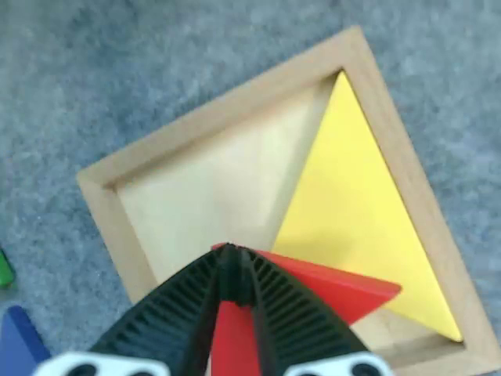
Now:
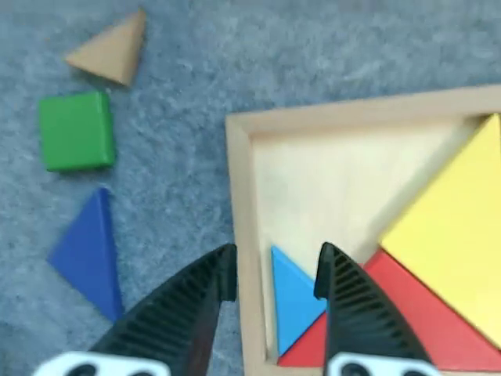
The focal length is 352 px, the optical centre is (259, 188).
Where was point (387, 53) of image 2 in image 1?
[212, 57]
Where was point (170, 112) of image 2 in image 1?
[41, 207]
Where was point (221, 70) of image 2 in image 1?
[66, 145]
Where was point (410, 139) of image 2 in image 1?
[272, 135]
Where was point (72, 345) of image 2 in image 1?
out of view
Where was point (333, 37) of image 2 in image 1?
[154, 64]
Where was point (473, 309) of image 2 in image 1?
[410, 293]
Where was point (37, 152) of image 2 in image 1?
out of view
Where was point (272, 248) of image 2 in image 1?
hidden
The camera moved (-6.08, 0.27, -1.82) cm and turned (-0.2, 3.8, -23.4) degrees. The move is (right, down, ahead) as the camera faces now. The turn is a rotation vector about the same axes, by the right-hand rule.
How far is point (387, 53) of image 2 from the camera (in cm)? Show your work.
Match in image 1: (212, 57)
Lens distortion: small
With the camera's turn undone = (212, 57) rotated by (0.2, -3.8, 23.4) degrees = (245, 42)
Disparity in x = 245 - 387 = -142 px
Pixels from centre = 245 - 259 = -14 px
Depth = (focal length * move right - pixels from centre * move ahead) / disparity = (352 * (-6.08) - (-14) * (-1.82)) / (-142) = (-2140.16 - 25.48) / (-142) = -2165.64 / (-142) = 15.3 cm
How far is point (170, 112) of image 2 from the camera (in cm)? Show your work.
Match in image 1: (41, 207)
Lens distortion: small
With the camera's turn undone = (41, 207) rotated by (0.2, -3.8, 23.4) degrees = (19, 110)
Disparity in x = 19 - 170 = -151 px
Pixels from centre = 19 - 259 = -240 px
Depth = (focal length * move right - pixels from centre * move ahead) / disparity = (352 * (-6.08) - (-240) * (-1.82)) / (-151) = (-2140.16 - 436.8) / (-151) = -2576.96 / (-151) = 17.1 cm
